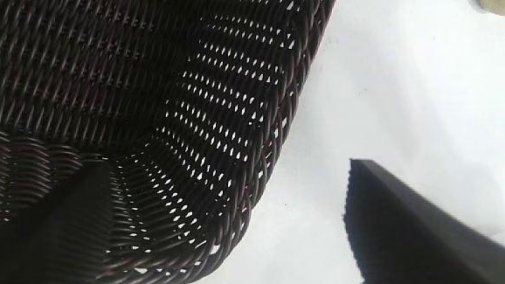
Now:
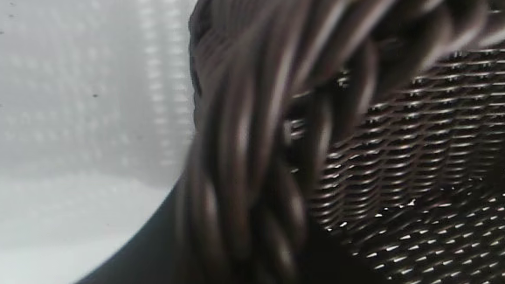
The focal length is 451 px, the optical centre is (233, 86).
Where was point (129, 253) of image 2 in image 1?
on the gripper
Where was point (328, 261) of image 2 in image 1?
on the gripper
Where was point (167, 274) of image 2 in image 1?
on the gripper
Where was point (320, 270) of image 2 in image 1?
on the gripper
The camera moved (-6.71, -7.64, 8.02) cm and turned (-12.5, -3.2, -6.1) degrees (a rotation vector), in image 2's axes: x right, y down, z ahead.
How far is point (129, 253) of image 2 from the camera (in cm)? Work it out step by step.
Match in image 1: it moves with the camera, so can't triangulate
Estimated depth ≈ 7.6 cm
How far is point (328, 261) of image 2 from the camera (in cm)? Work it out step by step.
Match in image 1: it moves with the camera, so can't triangulate
Estimated depth ≈ 7.4 cm
